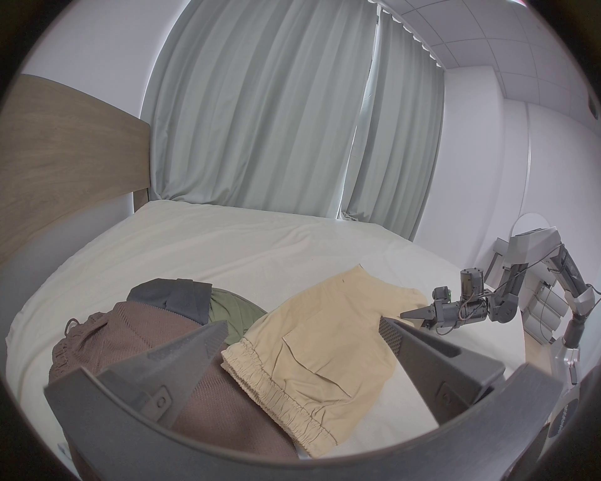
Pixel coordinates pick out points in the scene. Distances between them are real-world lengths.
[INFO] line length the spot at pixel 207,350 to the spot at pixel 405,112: 209cm
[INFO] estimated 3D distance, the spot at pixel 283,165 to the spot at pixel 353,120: 70cm
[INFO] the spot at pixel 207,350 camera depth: 7cm
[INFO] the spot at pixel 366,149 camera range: 125cm
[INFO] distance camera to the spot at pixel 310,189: 124cm
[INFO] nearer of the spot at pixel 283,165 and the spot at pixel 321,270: the spot at pixel 321,270
